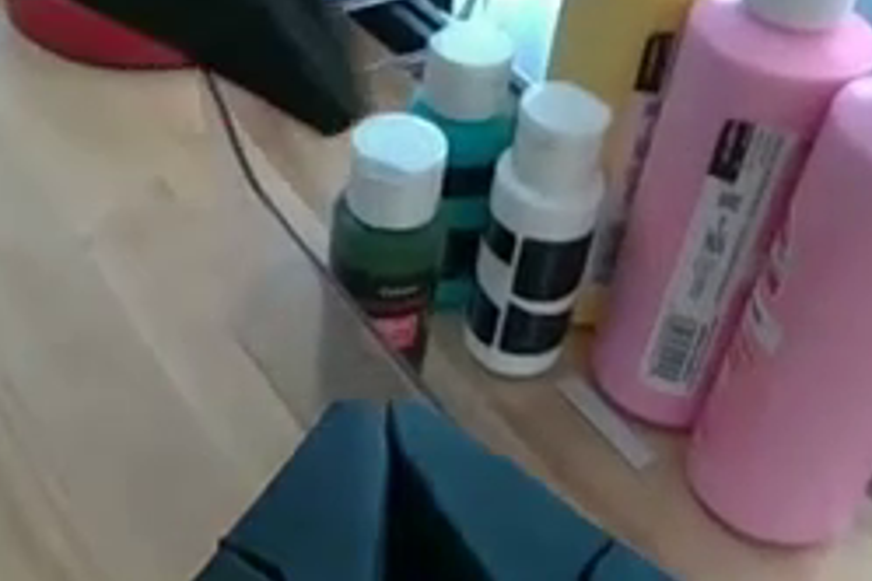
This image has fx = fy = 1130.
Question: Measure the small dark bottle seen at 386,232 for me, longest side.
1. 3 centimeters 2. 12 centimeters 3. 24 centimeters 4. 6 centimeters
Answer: 4

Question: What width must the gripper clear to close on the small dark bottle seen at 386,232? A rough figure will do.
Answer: 3 centimeters

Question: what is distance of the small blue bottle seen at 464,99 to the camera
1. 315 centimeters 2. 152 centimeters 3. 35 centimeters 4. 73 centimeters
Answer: 3

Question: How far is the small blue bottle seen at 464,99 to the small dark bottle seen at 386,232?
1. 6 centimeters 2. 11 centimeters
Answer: 1

